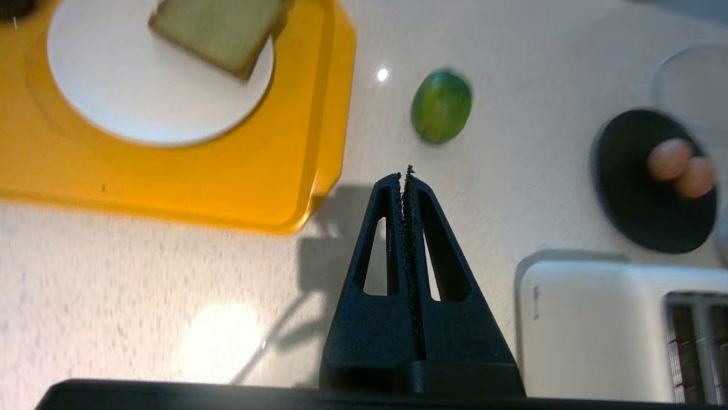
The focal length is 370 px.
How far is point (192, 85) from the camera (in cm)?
35.5
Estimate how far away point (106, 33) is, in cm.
34.7
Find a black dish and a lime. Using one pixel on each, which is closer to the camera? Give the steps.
Black dish: pixel (637, 194), depth: about 45.5 cm
Lime: pixel (441, 106), depth: about 37.2 cm
Depths: 37.2 < 45.5
Closer: lime
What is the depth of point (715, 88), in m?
0.504
